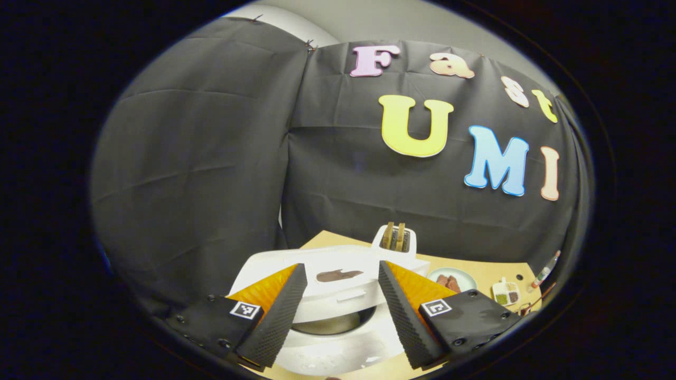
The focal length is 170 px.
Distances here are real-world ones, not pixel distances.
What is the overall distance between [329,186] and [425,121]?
0.597m

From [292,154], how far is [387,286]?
3.206 ft

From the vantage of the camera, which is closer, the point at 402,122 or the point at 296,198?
the point at 402,122

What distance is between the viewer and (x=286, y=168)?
1009 mm

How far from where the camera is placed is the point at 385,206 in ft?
2.489

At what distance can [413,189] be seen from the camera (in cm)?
68.7

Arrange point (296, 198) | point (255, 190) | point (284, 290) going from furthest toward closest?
point (296, 198) > point (255, 190) > point (284, 290)

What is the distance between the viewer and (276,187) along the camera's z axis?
0.979m

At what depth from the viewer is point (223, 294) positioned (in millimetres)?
666

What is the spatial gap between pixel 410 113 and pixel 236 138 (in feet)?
2.708

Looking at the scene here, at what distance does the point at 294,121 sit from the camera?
934 millimetres

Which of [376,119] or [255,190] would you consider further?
[255,190]

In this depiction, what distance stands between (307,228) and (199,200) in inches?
25.55

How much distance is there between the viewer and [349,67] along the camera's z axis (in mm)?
747

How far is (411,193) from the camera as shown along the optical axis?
0.693m

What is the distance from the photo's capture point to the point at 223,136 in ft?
1.975

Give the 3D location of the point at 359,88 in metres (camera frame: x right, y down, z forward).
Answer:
(0.114, -0.630, 0.740)

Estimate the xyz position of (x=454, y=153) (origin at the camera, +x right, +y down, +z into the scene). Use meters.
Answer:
(0.494, -0.185, 0.572)

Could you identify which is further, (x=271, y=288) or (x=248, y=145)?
(x=248, y=145)

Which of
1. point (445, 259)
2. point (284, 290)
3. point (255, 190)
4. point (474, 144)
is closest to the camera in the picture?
point (284, 290)

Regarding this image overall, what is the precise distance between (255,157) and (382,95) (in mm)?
747

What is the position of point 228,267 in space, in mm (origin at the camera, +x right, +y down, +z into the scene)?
(-623, 489, 723)

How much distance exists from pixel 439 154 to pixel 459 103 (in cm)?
31.5
